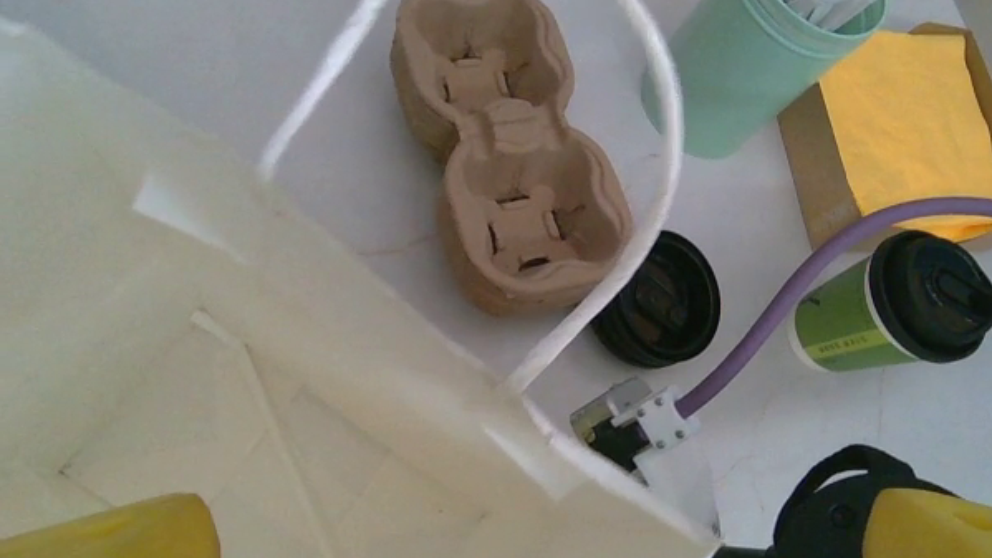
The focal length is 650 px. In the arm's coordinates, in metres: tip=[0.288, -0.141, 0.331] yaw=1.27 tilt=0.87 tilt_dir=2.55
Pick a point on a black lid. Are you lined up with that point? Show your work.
Black lid: pixel (934, 297)
Spot straight below the gripper: (363, 535)
Gap right in the image ≈ 0.325 m
Gap up in the image ≈ 0.135 m
Image right, in the arm's axes = (cos(yaw), sin(yaw)) = (cos(1.27), sin(1.27)) = (0.296, 0.955)
Image up, in the arm's axes = (-sin(yaw), cos(yaw)) = (-0.955, 0.296)
Move = gap right × image right + gap up × image up = 0.325 × (0.296, 0.955) + 0.135 × (-0.955, 0.296) = (-0.033, 0.350) m
Target = tip + move = (0.288, -0.141) + (-0.033, 0.350) = (0.255, 0.209) m
Length of the move = √((-0.033)² + 0.350²) = 0.352 m
Lined up (within 0.02 m)? 0.352 ≥ 0.02, so no
